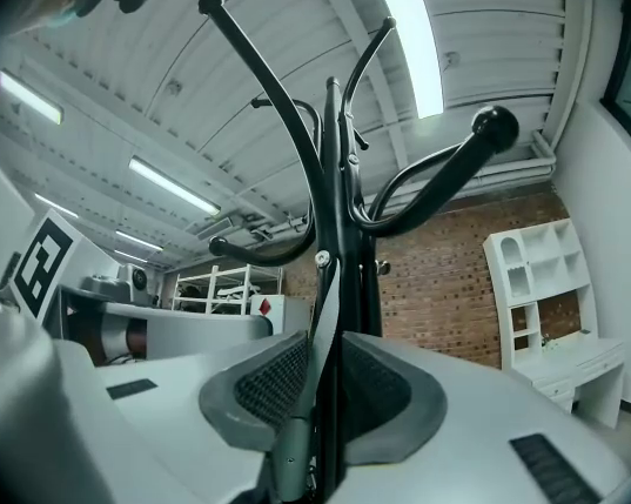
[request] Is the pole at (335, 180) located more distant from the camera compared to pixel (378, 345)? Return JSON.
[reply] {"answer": true}
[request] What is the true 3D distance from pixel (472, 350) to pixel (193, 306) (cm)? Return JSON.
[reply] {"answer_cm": 465.6}
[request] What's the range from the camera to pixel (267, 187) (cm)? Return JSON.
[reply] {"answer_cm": 226.9}
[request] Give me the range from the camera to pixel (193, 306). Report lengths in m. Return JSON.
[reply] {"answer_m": 3.366}
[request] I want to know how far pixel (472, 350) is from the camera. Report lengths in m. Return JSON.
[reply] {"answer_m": 1.215}
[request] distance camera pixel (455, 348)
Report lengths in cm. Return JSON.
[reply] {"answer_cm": 132.1}
